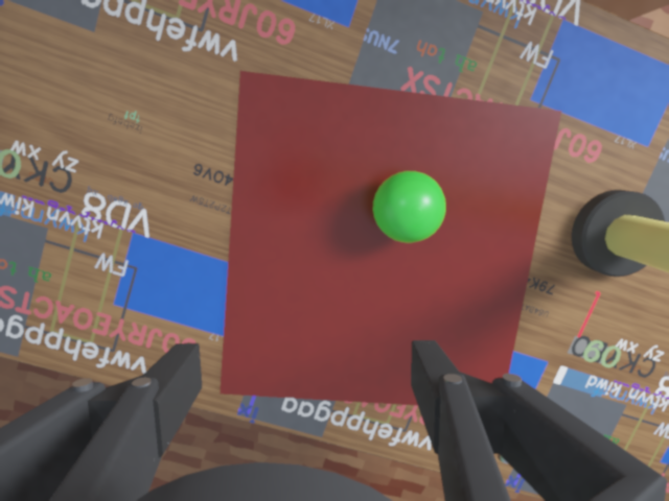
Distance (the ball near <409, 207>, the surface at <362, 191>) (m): 0.074
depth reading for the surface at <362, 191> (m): 0.462
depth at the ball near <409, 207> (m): 0.402
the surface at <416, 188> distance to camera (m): 0.404
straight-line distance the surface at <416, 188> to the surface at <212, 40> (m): 0.231
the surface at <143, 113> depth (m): 0.432
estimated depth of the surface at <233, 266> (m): 0.468
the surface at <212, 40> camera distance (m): 0.423
